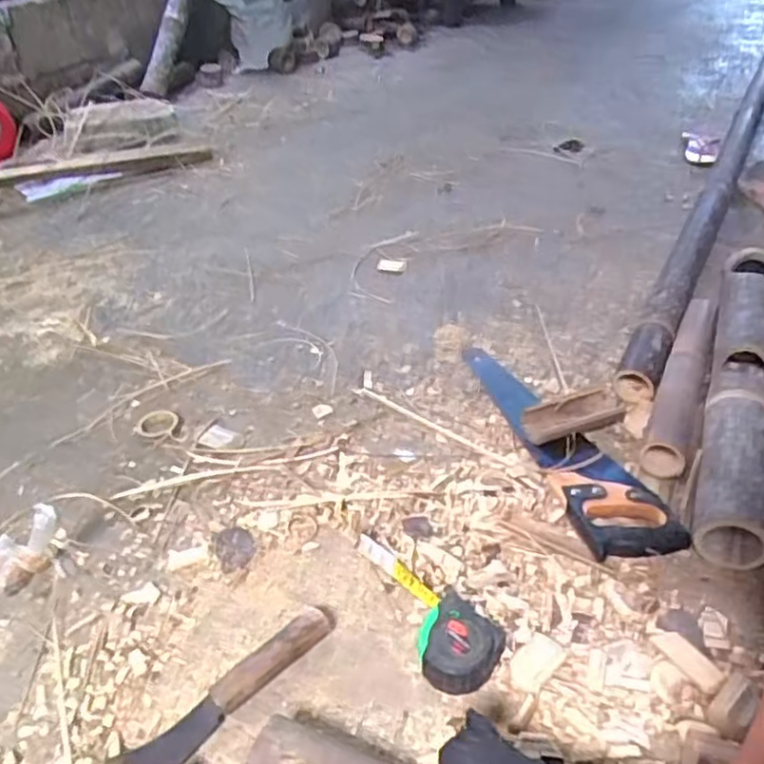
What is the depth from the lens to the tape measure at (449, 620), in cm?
73.5
